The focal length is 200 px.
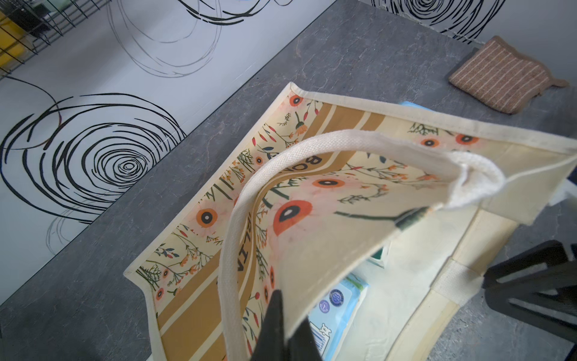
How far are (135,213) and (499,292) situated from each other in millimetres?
600

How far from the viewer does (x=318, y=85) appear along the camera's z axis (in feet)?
1.576

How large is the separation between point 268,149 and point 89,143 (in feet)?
1.189

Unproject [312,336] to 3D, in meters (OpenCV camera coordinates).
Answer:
(0.009, 0.047, 0.066)

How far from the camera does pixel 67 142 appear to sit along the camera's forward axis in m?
0.383

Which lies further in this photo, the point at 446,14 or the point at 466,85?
the point at 446,14

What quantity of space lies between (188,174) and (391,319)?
45.4 centimetres

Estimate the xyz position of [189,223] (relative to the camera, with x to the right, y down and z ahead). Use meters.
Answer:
(-0.195, 0.076, 0.405)

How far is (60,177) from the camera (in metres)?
0.409

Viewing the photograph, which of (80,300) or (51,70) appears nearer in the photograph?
(51,70)

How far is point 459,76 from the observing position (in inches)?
15.77

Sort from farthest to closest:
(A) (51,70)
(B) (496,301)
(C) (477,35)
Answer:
(C) (477,35), (A) (51,70), (B) (496,301)

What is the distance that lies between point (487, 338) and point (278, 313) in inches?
14.89

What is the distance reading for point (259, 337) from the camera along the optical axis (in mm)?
66

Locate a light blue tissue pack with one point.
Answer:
[340,299]

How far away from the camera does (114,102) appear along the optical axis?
39.2cm

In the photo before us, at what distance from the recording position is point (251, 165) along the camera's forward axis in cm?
41.4

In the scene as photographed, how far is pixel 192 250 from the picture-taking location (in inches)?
15.14
